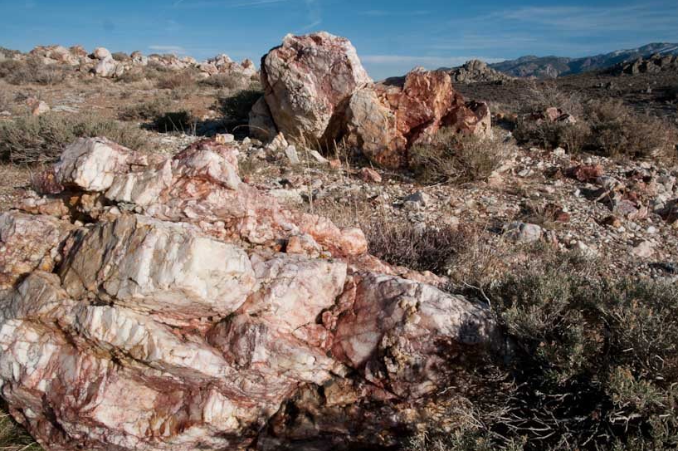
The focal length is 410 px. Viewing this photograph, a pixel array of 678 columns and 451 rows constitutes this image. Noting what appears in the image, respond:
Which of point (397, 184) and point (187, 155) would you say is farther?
point (397, 184)

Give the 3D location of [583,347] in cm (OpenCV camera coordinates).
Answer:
(123, 61, 206)

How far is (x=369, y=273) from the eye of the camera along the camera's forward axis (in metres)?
2.49

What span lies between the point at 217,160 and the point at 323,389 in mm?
1468

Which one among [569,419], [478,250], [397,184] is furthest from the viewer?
[397,184]

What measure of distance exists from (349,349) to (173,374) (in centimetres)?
93

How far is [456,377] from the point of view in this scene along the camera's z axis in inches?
85.8

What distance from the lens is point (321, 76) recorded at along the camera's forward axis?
736 centimetres

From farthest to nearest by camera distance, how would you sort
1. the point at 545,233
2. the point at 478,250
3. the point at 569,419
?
the point at 545,233
the point at 478,250
the point at 569,419

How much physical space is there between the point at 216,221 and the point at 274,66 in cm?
588

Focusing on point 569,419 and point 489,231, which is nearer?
point 569,419

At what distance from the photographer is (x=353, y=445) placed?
222 centimetres

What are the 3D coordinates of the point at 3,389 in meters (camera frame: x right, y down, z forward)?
(-1.80, 0.88, 2.15)

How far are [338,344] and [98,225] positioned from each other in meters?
1.46

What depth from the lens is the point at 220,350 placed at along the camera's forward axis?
2.11 metres

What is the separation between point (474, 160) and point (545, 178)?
4.46 feet

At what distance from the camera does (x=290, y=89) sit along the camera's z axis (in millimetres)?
7421

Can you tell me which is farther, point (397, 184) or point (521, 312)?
point (397, 184)

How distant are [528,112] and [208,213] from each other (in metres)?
9.33

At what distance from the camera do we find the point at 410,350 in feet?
7.13

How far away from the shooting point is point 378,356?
221 centimetres

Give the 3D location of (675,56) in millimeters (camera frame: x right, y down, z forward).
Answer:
(27597, -13891, 34151)

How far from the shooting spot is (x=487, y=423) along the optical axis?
2006 mm
